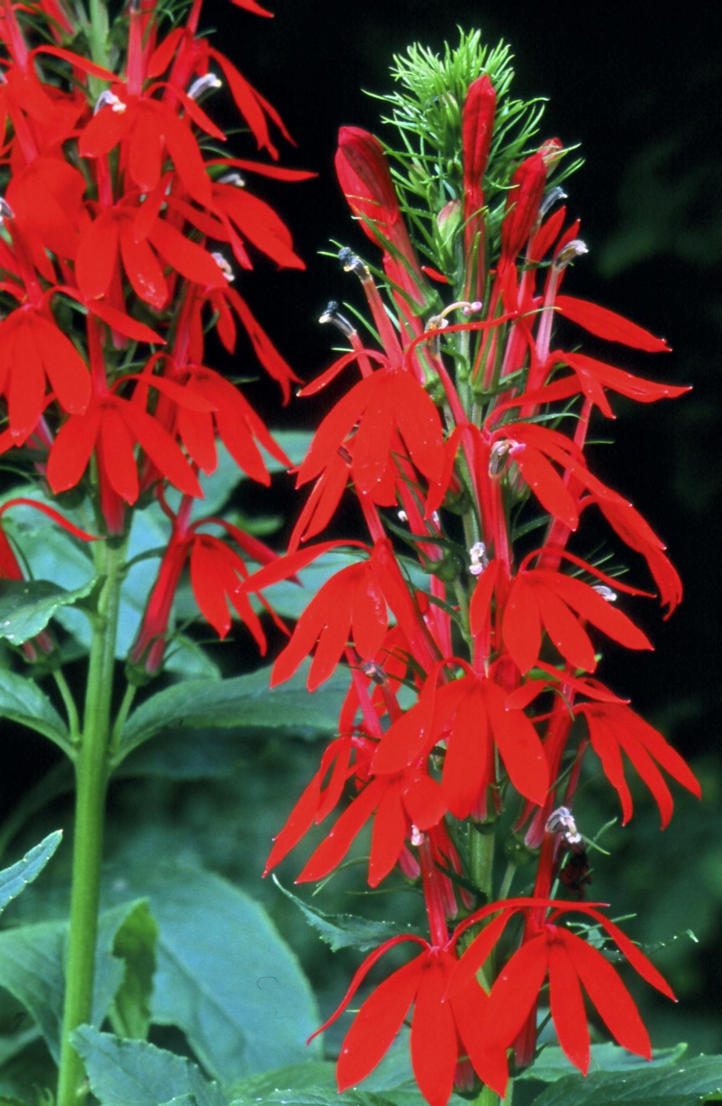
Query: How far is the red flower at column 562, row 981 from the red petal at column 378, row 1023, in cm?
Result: about 3.6 cm
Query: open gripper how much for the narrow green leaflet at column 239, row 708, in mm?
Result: about 14 mm
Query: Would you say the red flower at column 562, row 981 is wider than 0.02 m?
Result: yep
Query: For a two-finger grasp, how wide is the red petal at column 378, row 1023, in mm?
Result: about 8 mm
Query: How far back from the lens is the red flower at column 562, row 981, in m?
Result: about 0.366 m
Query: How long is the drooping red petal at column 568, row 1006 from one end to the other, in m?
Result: about 0.025 m
